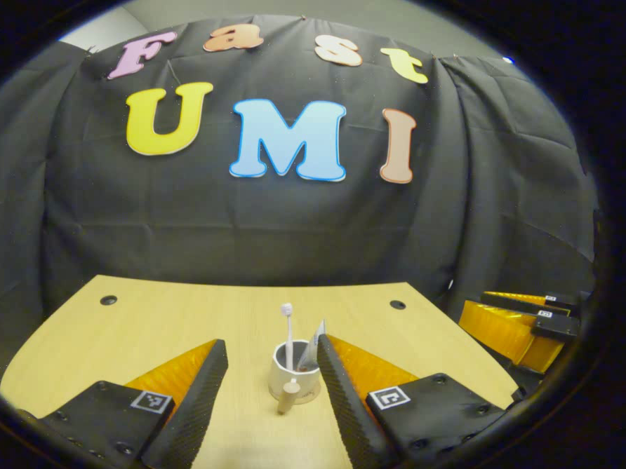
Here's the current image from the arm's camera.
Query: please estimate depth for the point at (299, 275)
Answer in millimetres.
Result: ~734mm
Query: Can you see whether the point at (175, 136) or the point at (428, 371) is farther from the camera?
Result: the point at (175, 136)
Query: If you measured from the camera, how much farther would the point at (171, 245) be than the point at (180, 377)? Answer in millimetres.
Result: ~532mm
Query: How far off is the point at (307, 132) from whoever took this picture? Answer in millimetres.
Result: ~598mm
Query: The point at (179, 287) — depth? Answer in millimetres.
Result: ~546mm
